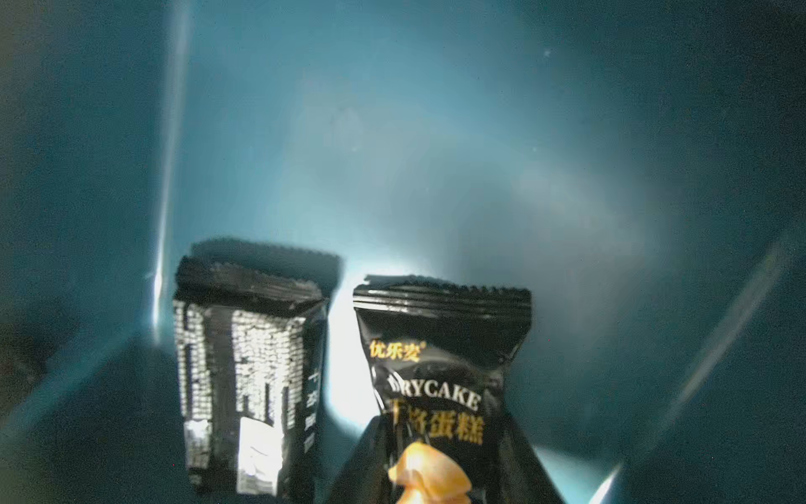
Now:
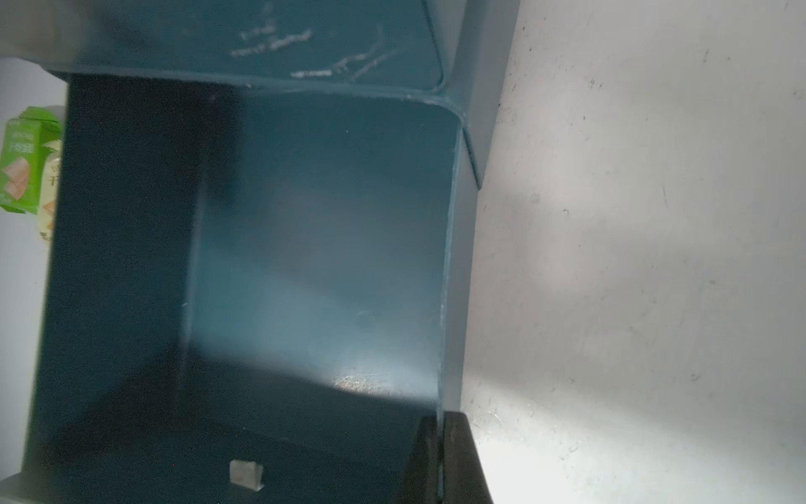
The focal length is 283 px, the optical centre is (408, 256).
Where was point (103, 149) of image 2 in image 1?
out of view
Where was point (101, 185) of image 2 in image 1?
out of view
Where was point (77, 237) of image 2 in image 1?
out of view
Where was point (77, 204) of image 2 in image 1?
out of view
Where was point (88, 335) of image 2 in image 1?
out of view
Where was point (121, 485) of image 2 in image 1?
out of view
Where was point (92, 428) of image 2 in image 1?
out of view
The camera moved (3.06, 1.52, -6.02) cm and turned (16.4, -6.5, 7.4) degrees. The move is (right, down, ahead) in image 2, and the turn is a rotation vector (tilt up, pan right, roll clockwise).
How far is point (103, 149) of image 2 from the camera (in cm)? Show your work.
In image 1: out of view, so can't triangulate
Depth ≈ 13.2 cm
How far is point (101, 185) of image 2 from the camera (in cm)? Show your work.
In image 1: out of view, so can't triangulate
Depth ≈ 13.4 cm
